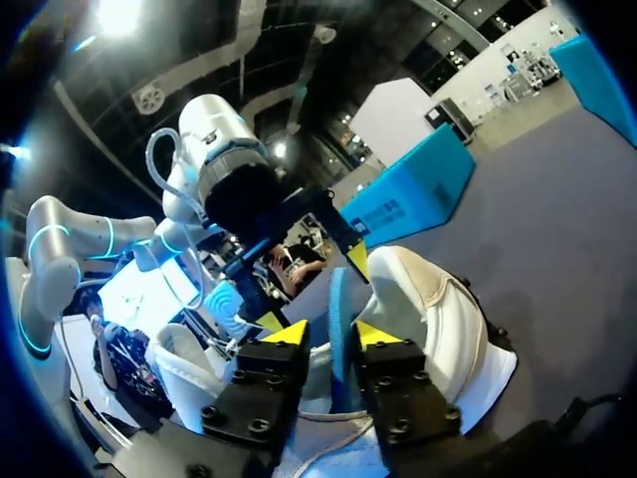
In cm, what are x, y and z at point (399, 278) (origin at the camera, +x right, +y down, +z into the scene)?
(3.2, 1.6, 9.4)

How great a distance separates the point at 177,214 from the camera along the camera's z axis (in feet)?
0.89

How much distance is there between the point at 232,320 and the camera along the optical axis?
2.70 meters

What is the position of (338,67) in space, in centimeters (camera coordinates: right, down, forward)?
(21.5, -589.0, 509.4)

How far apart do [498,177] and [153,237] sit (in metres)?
0.81

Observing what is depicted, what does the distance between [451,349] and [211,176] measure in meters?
0.19

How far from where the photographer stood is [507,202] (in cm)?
22.8

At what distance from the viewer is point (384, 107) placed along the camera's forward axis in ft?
15.84

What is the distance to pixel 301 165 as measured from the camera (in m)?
7.39

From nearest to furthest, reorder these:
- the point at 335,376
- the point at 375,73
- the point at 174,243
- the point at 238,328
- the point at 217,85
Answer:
the point at 335,376 < the point at 174,243 < the point at 238,328 < the point at 217,85 < the point at 375,73

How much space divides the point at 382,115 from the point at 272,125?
3.68m

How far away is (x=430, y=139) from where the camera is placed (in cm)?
38.2

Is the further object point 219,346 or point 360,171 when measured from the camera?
point 360,171

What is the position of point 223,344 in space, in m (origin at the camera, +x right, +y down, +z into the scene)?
(-2.162, 1.967, 3.421)

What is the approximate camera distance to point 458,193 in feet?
1.26

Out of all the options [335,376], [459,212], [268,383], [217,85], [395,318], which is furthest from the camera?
[217,85]

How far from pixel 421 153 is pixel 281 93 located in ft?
22.51

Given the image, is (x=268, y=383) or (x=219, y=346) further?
(x=219, y=346)

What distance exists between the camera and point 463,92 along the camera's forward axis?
410.6cm

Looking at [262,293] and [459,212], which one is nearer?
[262,293]

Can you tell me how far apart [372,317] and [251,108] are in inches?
272.40

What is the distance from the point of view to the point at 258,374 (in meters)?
0.07

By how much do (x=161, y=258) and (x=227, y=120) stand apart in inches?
17.01
